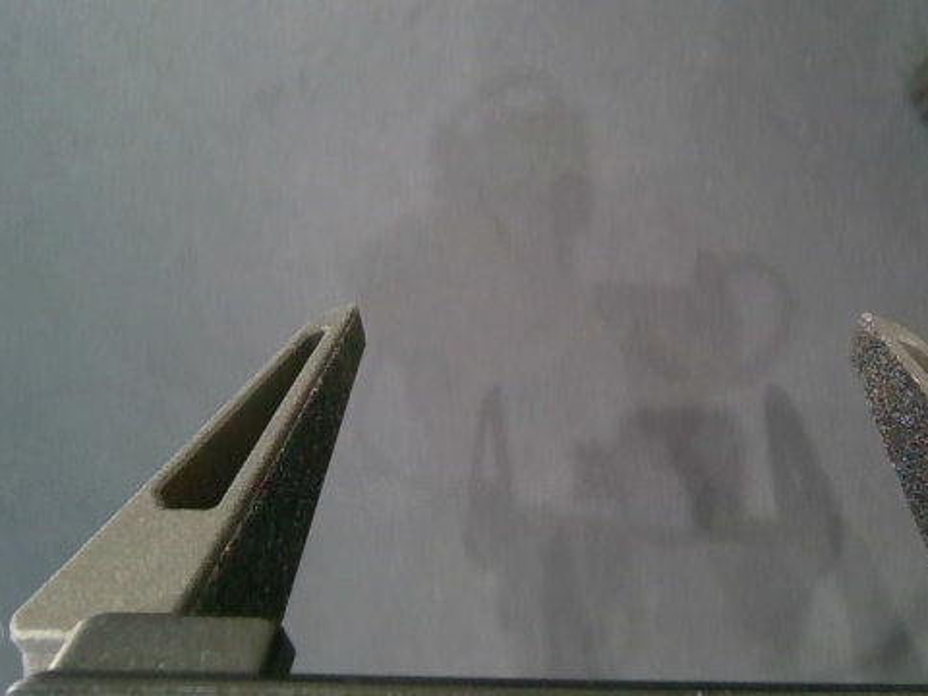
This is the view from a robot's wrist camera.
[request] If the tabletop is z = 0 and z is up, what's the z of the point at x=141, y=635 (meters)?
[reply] 0.177
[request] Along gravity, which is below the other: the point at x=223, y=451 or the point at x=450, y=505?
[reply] point at x=450, y=505
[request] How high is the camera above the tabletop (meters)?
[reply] 0.235
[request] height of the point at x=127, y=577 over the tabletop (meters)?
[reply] 0.171
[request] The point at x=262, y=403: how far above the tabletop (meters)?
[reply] 0.144
